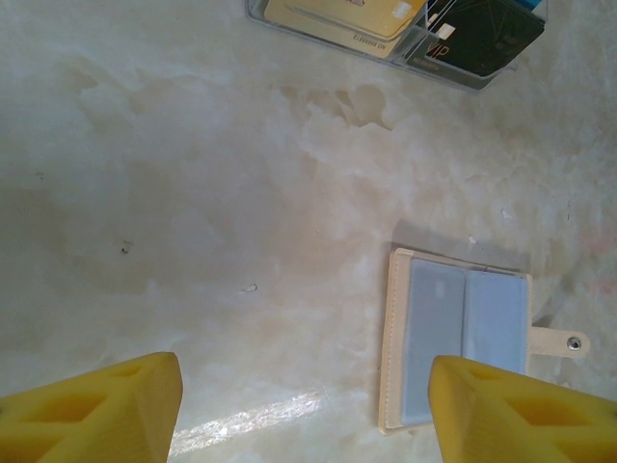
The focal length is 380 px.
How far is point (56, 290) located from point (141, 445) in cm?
8.7

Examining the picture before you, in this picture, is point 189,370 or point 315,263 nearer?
point 189,370

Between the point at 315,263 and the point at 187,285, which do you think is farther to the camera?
the point at 315,263

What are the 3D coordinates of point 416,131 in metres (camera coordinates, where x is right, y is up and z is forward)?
(0.076, 0.068, 0.251)

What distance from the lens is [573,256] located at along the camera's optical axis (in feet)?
1.199

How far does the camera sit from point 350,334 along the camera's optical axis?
0.208 metres

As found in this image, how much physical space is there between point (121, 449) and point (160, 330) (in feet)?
0.300

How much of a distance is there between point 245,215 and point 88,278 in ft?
0.230

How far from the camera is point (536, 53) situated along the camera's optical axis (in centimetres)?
35.5

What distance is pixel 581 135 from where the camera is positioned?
0.399 metres

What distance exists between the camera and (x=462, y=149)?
0.277m

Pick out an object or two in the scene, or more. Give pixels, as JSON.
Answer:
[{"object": "clear tray", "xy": [487, 77]}]

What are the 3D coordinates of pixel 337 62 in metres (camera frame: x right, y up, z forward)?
(0.021, 0.099, 0.217)

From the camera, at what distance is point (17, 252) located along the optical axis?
0.130 metres

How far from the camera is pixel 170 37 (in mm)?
165

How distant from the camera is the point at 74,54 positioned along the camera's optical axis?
0.144 m

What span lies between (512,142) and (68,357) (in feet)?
1.122

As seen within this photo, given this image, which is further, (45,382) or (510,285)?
(510,285)
